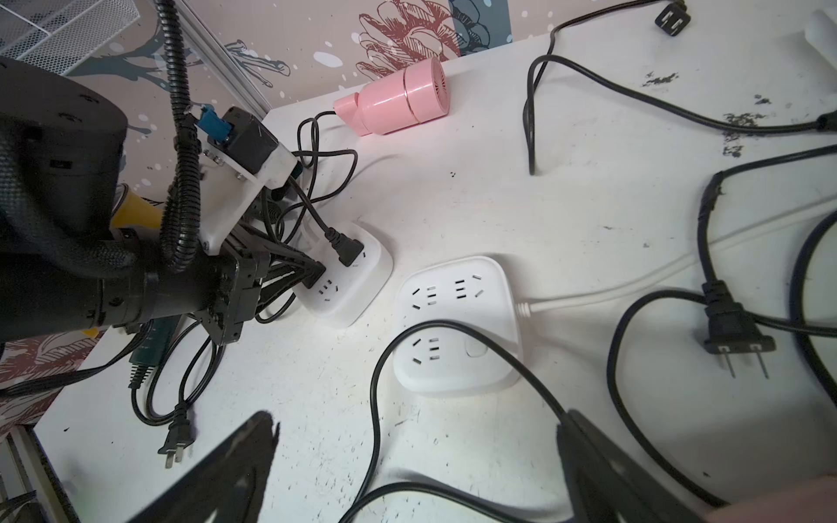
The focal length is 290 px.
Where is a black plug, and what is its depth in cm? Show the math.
Position in the image: (347, 246)
Edge pixels: (326, 232), (357, 257)
Size in pixels = √((357 − 326)² + (257 − 232)²) = 40 px
True size ≈ 4.4 cm
Distance = focal length × true size ÷ size in pixels = 290 × 4.4 ÷ 40 = 31.9 cm
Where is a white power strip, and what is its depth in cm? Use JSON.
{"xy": [443, 364], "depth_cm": 21.2}
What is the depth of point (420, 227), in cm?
33.0
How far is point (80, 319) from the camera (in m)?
0.160
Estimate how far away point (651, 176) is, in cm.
25.0
